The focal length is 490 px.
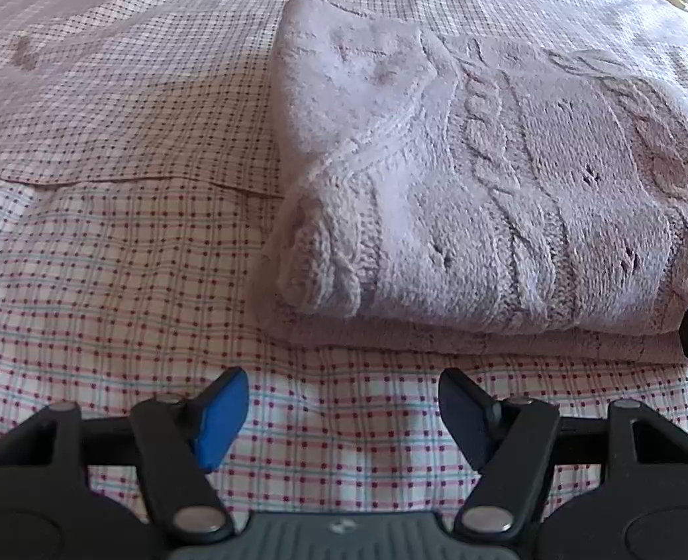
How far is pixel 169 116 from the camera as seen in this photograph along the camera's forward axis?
265 mm

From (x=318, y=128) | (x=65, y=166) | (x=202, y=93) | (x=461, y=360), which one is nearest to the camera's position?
(x=318, y=128)

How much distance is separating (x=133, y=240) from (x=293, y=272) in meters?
0.11

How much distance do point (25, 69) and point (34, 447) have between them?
0.38 m

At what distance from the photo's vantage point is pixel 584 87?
0.23 m

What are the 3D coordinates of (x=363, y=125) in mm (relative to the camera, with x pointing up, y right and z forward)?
(55, 7, 170)

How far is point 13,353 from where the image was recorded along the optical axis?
0.530 feet

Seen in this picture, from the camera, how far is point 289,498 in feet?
0.50

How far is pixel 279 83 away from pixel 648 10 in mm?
633

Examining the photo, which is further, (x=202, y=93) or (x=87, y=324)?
(x=202, y=93)

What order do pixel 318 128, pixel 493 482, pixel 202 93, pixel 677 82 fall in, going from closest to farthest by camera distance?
pixel 493 482 < pixel 318 128 < pixel 202 93 < pixel 677 82

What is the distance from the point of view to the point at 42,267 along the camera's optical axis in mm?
184

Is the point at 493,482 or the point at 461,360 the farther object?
the point at 461,360

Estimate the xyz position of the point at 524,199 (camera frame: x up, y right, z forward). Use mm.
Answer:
(29, 65, 168)

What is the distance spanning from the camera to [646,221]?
0.541ft

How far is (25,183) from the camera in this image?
219 mm

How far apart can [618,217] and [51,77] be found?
37.2 centimetres

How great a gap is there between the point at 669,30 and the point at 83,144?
67.7cm

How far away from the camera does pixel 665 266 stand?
0.16 m

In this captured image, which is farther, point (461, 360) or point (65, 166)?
point (65, 166)

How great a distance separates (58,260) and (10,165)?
88 millimetres

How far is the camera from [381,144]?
0.17 metres

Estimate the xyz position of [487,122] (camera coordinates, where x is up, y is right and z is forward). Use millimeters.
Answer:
(68, 63, 202)
